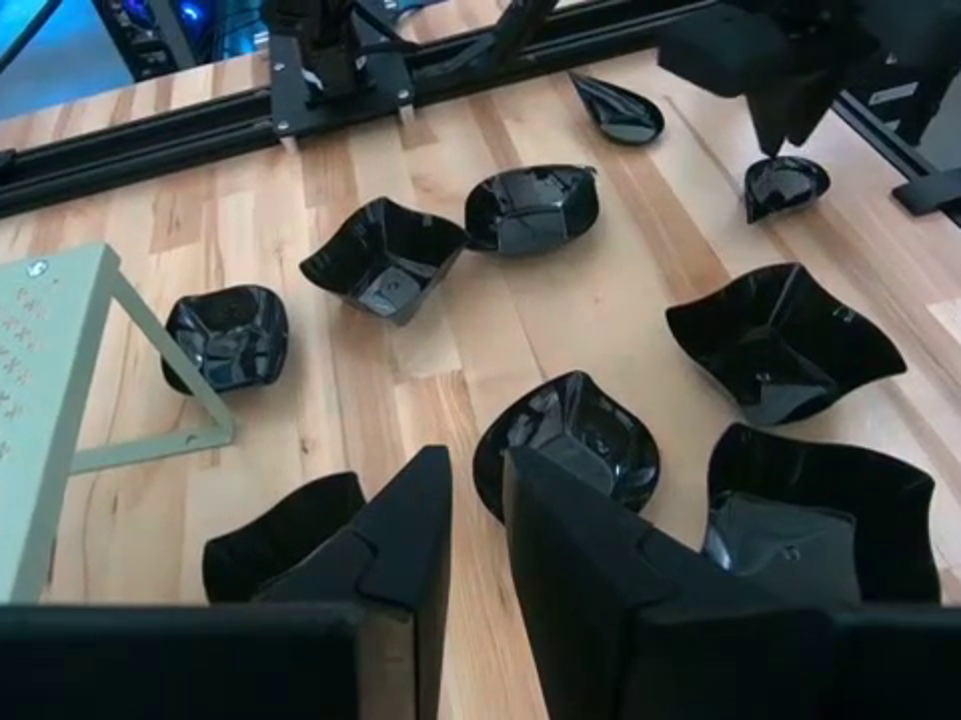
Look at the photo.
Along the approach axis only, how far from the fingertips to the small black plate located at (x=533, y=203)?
Looks like 364 mm.
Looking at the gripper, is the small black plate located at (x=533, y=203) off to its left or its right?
The small black plate located at (x=533, y=203)? right.
